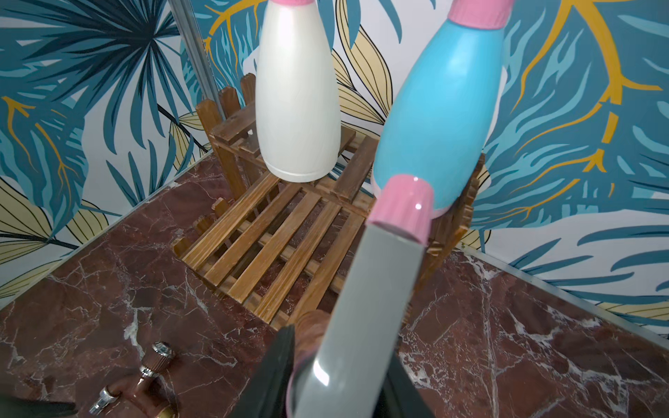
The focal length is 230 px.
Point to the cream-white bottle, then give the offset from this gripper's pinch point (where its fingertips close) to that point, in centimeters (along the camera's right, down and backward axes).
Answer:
(296,101), offset (-2.6, -12.7, -9.0)

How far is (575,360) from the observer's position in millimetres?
397

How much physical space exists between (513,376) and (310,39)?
1.733 feet

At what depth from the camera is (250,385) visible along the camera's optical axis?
0.065m

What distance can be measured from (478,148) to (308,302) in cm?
23.4

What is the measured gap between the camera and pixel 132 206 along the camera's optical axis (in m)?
0.611

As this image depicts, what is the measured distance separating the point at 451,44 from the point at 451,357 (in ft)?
1.428

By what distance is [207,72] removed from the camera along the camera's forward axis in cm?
61.6

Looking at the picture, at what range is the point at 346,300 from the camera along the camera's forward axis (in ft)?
0.182

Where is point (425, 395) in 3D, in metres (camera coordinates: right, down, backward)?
(0.149, 0.273, -0.362)

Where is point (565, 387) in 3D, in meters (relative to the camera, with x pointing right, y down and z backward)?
(0.378, 0.271, -0.374)

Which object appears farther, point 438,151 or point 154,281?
point 154,281

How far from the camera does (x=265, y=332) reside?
40.7cm

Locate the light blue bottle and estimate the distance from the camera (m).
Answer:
(438, 108), 0.153 m

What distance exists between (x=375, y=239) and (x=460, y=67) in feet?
0.444

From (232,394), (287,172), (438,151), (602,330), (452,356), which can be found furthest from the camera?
(602,330)

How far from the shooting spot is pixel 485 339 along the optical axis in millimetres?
412

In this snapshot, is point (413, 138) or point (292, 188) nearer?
point (413, 138)

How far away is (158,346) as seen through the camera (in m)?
0.359
